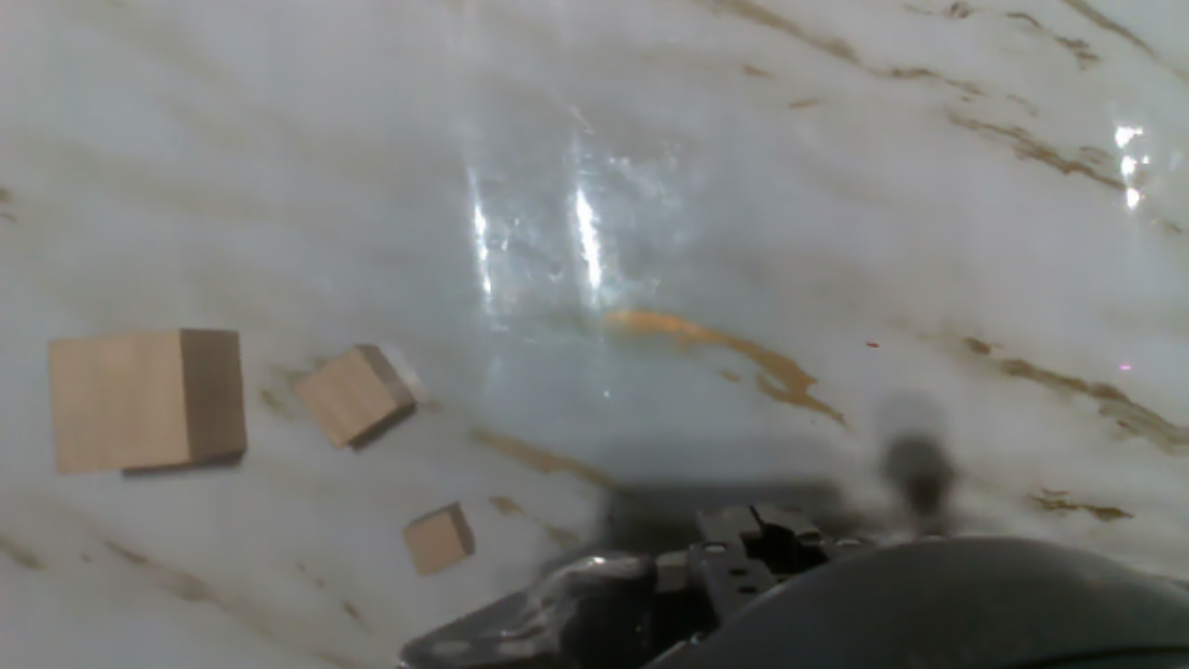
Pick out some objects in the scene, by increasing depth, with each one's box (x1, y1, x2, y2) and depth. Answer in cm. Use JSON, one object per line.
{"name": "wooden cube", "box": [48, 329, 247, 474], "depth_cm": 30.4}
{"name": "wooden cube", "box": [295, 346, 414, 448], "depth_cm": 32.2}
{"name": "wooden cube", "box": [403, 504, 476, 576], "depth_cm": 34.3}

